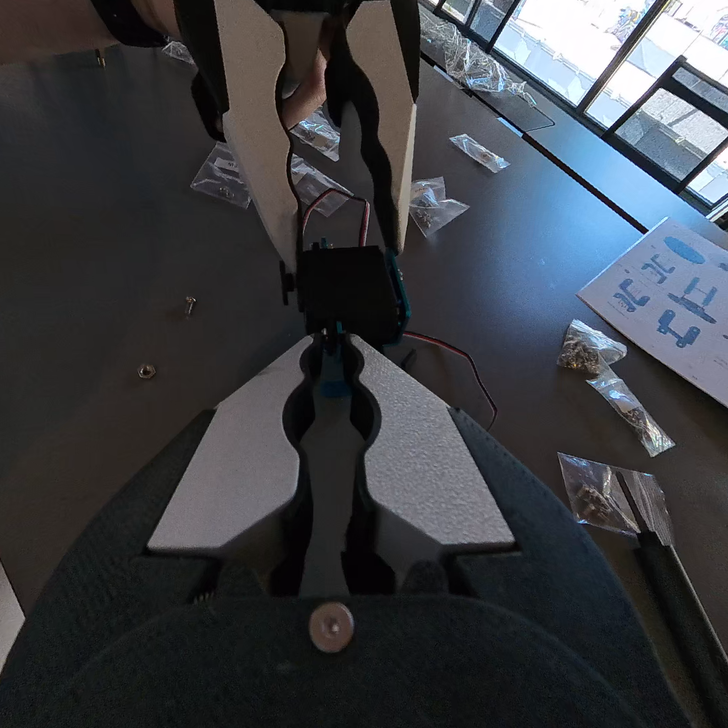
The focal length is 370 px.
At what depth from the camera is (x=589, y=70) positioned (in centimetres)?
287.0

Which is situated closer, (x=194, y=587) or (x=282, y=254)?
(x=194, y=587)

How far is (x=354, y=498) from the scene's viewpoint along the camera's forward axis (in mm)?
173

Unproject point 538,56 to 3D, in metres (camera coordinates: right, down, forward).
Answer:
(1.332, -2.386, 3.017)

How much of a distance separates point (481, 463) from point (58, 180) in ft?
0.92

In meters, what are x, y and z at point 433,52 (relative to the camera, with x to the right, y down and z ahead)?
(0.094, -0.439, 0.537)

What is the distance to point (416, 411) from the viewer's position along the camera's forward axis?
0.314 ft

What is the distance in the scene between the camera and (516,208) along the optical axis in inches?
14.84

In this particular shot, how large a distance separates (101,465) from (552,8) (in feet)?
13.26

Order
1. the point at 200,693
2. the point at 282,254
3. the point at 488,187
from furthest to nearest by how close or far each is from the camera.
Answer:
the point at 488,187 > the point at 282,254 > the point at 200,693

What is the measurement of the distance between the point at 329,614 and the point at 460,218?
33.9cm

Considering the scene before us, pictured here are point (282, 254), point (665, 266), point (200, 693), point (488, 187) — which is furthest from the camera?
point (665, 266)

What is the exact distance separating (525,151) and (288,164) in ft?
1.36

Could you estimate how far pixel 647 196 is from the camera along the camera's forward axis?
51.2cm

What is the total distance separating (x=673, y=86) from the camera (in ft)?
6.01

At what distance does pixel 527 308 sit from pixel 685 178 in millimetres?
2241

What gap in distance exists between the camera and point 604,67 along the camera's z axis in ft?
9.21

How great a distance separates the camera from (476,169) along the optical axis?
1.295ft

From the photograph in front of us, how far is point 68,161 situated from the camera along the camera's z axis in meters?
0.22

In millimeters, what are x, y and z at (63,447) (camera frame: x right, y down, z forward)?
(-124, 34, 143)

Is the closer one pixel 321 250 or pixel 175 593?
pixel 175 593

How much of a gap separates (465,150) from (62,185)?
1.205ft

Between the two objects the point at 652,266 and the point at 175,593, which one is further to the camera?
the point at 652,266
